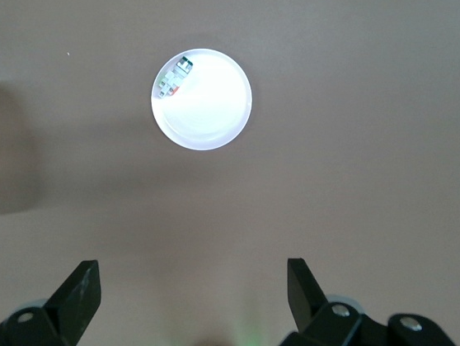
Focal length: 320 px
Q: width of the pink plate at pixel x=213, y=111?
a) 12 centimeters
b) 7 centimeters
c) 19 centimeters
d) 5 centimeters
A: c
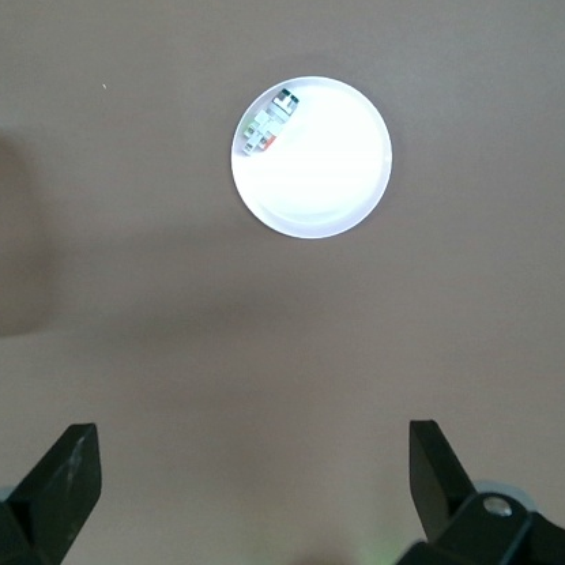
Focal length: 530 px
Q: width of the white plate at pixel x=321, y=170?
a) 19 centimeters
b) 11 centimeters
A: a
